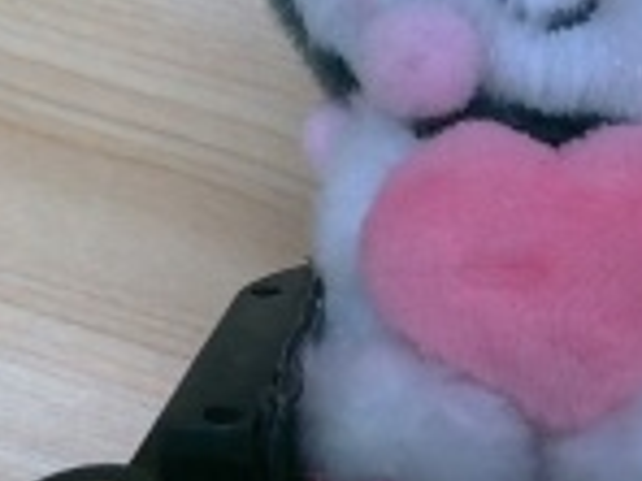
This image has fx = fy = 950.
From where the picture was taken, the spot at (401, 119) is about 7.3 cm away.
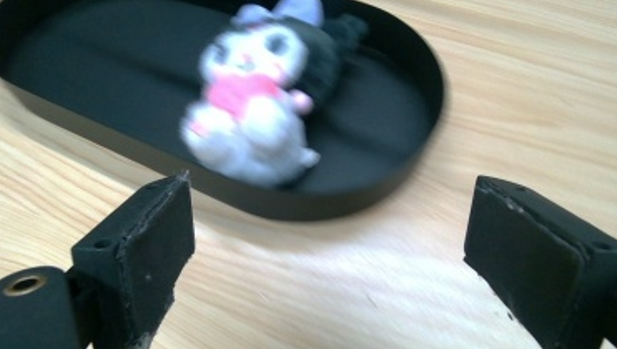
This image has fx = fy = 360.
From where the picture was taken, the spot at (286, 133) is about 15.7 cm away.
